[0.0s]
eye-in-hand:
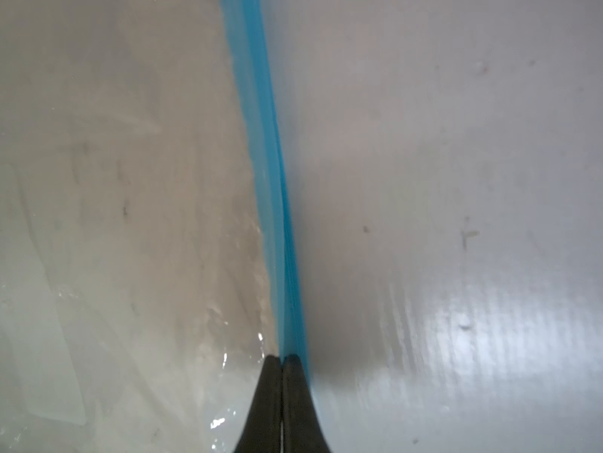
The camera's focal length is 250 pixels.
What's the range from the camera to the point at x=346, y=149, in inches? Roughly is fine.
approximately 3 inches

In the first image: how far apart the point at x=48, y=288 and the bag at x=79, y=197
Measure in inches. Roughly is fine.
approximately 2 inches

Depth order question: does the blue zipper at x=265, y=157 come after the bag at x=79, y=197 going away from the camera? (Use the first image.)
no

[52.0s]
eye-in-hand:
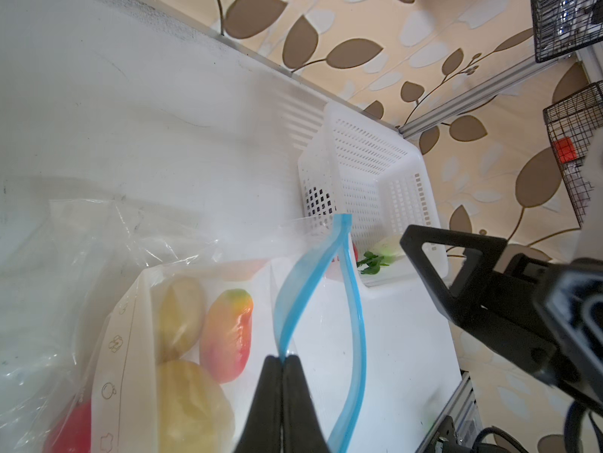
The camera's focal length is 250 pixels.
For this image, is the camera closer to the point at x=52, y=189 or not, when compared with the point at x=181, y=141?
yes

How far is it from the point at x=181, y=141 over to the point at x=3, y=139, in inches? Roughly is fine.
approximately 6 inches

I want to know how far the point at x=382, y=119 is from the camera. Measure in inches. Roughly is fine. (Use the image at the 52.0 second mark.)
approximately 32 inches

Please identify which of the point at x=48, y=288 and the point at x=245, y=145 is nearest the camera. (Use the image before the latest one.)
the point at x=245, y=145

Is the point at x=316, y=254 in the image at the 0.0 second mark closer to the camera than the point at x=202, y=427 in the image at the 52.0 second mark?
yes

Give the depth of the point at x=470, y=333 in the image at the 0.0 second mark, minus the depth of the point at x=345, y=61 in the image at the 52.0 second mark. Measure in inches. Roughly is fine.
-18 inches

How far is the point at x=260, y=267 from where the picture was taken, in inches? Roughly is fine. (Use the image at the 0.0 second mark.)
approximately 4 inches

